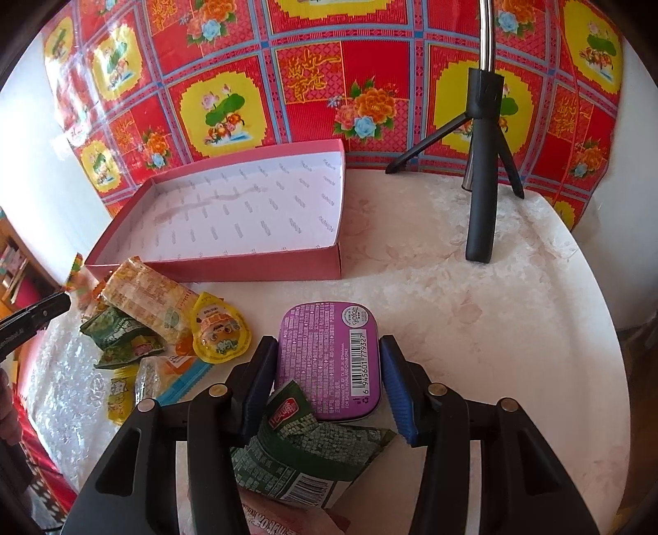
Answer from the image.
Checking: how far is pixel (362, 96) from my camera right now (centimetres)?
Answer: 20.3
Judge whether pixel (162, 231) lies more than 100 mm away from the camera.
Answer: yes
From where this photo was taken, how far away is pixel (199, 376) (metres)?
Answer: 0.118
